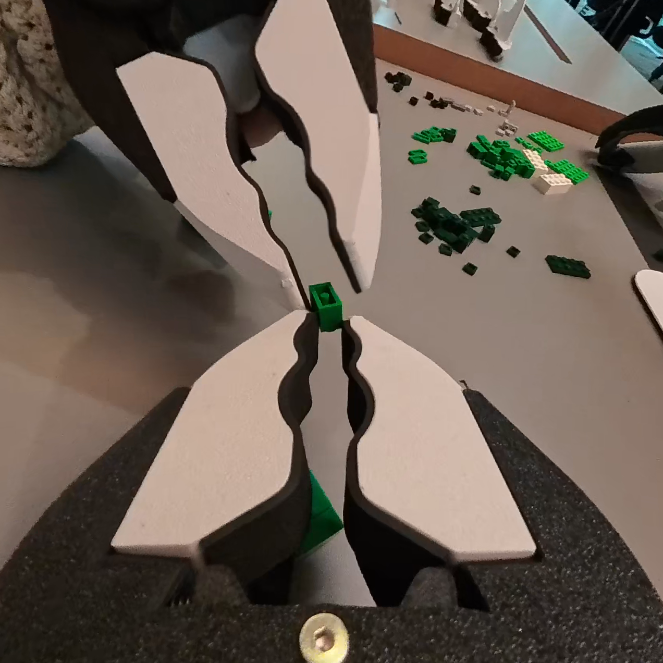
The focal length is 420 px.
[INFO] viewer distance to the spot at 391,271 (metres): 0.263
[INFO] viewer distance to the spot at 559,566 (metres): 0.060
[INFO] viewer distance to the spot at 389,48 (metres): 0.498
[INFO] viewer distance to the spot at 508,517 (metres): 0.067
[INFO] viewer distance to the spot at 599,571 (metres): 0.059
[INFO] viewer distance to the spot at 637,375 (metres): 0.262
